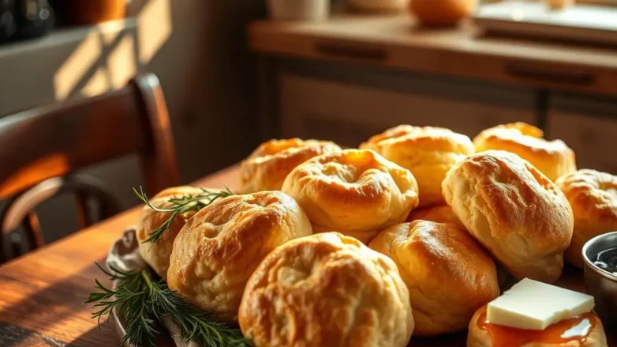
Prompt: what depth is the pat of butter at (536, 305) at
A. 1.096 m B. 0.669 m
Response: B.

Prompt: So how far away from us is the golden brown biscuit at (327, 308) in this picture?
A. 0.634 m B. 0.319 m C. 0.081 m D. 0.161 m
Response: A.

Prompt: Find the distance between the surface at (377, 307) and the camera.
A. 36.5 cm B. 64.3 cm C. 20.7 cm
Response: B.

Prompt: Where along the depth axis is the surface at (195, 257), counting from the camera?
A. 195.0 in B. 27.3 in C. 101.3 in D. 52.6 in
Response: B.

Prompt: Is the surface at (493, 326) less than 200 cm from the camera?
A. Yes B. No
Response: A.

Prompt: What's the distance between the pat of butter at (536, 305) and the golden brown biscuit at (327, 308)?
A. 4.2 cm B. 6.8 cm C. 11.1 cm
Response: C.

